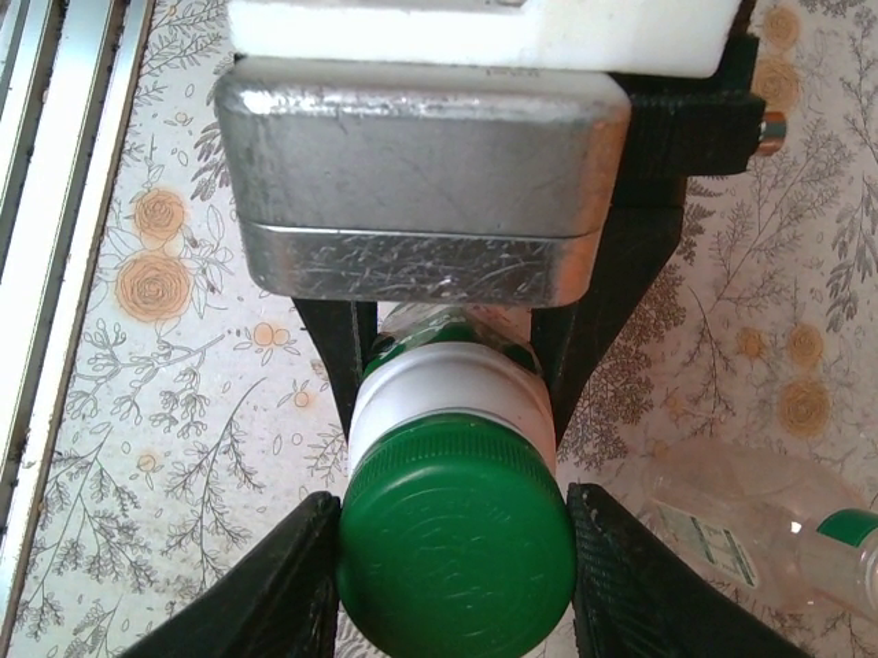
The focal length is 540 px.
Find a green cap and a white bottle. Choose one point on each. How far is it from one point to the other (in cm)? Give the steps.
Green cap: at (458, 562), depth ≈ 8.0 cm
White bottle: at (766, 521), depth ≈ 23.2 cm
Gap across the image ≈ 14.8 cm
Depth gap = 23.2 − 8.0 = 15.2 cm
Total distance = √(gap across the image² + depth gap²) = √(14.8² + 15.2²) = 21.2 cm
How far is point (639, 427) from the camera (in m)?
0.329
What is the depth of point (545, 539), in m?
0.080
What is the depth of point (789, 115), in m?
0.355
